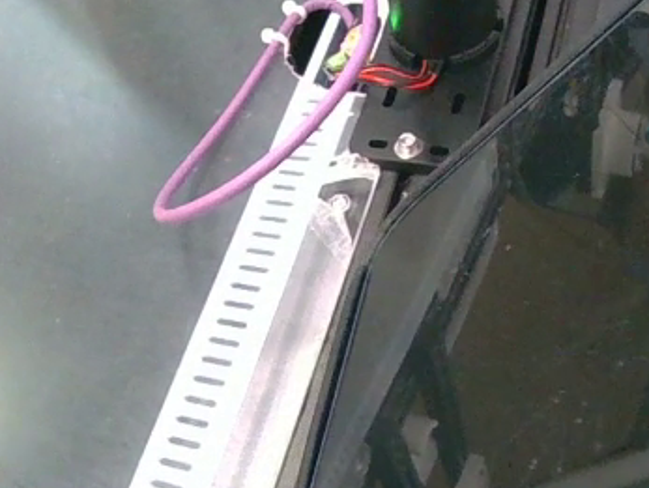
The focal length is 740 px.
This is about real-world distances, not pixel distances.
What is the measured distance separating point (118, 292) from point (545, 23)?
0.30 metres

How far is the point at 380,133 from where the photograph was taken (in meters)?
0.42

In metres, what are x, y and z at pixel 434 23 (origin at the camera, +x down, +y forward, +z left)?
(-0.119, 0.408, -0.060)

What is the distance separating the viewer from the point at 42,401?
38.6cm

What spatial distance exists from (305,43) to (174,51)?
0.303 feet

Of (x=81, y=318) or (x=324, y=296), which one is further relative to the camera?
(x=81, y=318)

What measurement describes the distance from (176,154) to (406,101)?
14.5 centimetres

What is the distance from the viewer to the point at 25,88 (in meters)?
0.53

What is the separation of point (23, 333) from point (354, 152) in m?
0.21

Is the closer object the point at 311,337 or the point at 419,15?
the point at 311,337

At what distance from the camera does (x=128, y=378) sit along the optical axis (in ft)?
1.25

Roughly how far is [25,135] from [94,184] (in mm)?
77

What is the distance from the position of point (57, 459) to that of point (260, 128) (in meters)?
0.22

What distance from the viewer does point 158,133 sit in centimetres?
47.8

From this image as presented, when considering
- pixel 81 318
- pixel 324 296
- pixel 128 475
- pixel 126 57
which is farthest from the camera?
pixel 126 57

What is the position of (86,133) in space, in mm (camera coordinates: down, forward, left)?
(-71, 492, 154)

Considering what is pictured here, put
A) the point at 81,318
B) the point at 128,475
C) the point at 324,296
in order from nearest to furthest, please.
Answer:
the point at 128,475
the point at 324,296
the point at 81,318

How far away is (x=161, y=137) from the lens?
1.557ft

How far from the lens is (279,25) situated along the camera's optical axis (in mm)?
508

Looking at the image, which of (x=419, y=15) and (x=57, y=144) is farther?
(x=57, y=144)

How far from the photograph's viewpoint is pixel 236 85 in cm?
48.6

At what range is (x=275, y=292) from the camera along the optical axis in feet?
1.28

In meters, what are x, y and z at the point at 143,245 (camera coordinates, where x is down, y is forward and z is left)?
(0.002, 0.429, 0.104)
